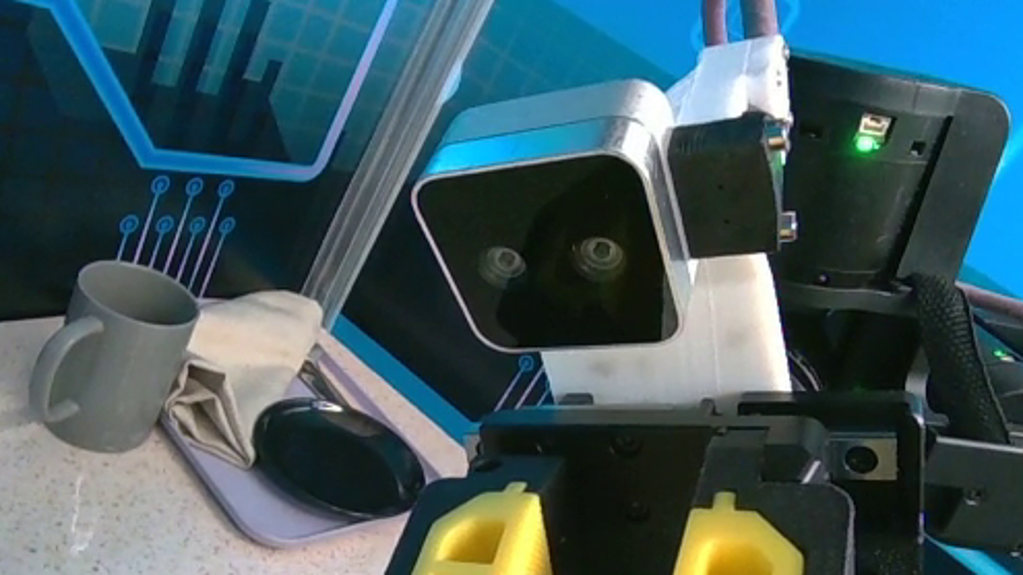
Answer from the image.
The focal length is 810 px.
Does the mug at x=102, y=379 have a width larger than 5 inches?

No.

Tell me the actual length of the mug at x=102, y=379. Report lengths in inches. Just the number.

5.3

